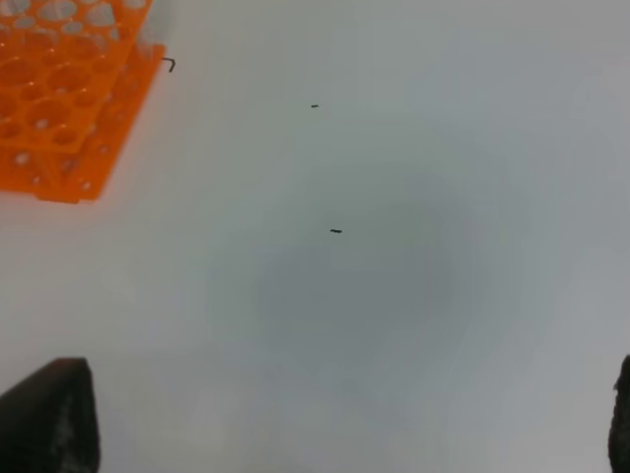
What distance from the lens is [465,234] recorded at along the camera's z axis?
468mm

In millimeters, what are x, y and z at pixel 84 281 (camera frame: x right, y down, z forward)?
(-147, 29, 449)

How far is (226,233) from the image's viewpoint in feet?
1.548

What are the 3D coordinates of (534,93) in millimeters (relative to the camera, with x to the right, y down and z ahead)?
(178, -116, 557)

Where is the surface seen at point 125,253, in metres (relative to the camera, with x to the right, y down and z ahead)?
(-0.126, 0.011, 0.463)

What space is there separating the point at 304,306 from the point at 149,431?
0.380ft

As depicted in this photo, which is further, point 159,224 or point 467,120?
point 467,120

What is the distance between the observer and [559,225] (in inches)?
18.58

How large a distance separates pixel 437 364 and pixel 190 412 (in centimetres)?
14.5

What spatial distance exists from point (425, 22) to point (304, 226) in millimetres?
259

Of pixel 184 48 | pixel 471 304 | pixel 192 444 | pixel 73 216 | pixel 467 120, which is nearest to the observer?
pixel 192 444

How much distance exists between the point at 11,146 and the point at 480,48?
38.3cm

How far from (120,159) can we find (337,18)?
0.791 ft

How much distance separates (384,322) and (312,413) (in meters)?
0.073

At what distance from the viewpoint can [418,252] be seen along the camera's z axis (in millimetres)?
459

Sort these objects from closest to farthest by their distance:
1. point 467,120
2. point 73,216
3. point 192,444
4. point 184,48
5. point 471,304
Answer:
1. point 192,444
2. point 471,304
3. point 73,216
4. point 467,120
5. point 184,48

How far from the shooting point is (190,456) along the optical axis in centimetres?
37.7

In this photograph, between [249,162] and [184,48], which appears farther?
[184,48]

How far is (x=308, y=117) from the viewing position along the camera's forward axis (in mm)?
543

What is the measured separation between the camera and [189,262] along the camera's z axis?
45.7 cm

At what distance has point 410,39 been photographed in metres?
0.604

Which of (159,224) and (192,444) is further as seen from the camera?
(159,224)

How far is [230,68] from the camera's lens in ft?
1.911
